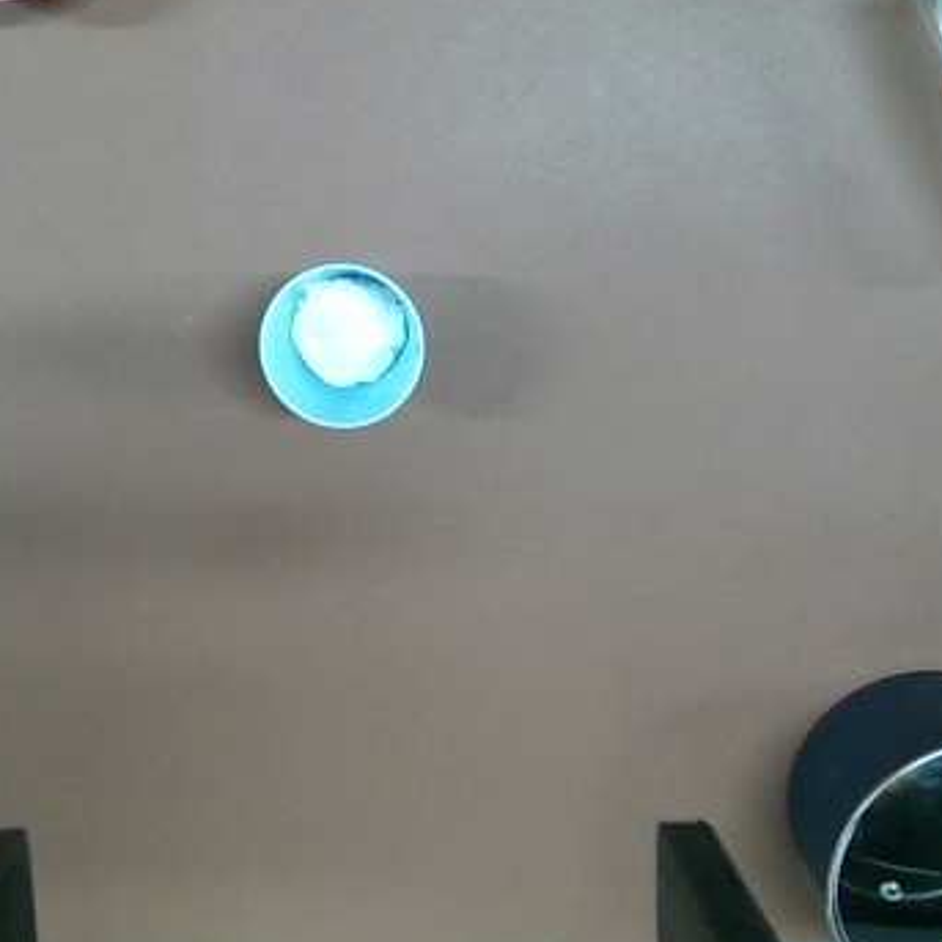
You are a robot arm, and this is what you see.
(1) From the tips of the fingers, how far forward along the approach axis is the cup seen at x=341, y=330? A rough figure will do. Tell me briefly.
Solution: 40 centimeters in the pointing direction.
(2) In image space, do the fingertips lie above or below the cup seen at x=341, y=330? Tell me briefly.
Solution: The fingertips appear below the cup seen at x=341, y=330 in the frame.
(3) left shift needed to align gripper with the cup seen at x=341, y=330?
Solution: yes
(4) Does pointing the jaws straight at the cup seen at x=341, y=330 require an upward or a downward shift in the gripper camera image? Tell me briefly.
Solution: Shift up.
